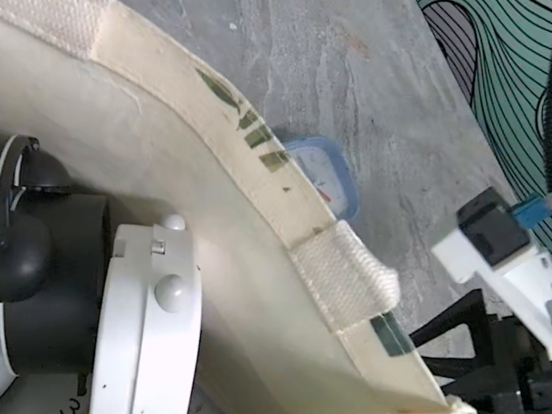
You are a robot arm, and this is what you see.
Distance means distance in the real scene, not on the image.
Pixel (183, 62) lies at a distance from pixel (96, 162) of about 88 millimeters.
The distance from pixel (445, 174) to pixel (447, 195) is 26 millimeters.
Pixel (329, 347) is at a depth of 237 millimeters.
Out of pixel (96, 162) and pixel (234, 156), the one further from the camera is pixel (96, 162).
Ranking pixel (445, 174) and pixel (183, 62) by depth, the farther comes out as pixel (445, 174).
Between pixel (447, 195) and pixel (320, 317), the one closer to the camera is pixel (320, 317).
